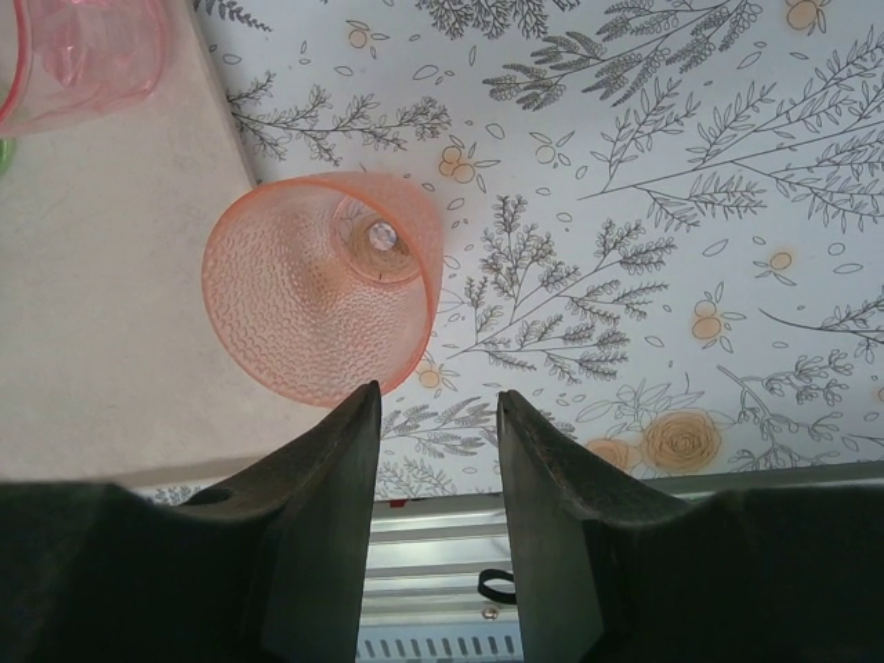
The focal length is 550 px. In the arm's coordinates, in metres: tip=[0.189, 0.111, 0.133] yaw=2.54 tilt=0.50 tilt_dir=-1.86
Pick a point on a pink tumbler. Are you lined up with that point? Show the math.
Pink tumbler: at (76, 55)
Spot straight below the gripper: (485, 272)
Offset right in the picture ≈ -0.142 m
Offset up in the picture ≈ 0.092 m
Picture right, in the arm's axes = (cos(yaw), sin(yaw)) = (cos(2.54), sin(2.54)) = (-0.824, 0.566)
Picture up, in the arm's axes = (-sin(yaw), cos(yaw)) = (-0.566, -0.824)
Move = offset right × picture right + offset up × picture up = -0.142 × (-0.824, 0.566) + 0.092 × (-0.566, -0.824) = (0.065, -0.156) m
Target = tip + move = (0.189, 0.111) + (0.065, -0.156) = (0.254, -0.045) m
Length of the move = √(0.065² + (-0.156)²) = 0.169 m
Lined up (within 0.02 m)? 0.169 ≥ 0.02, so no
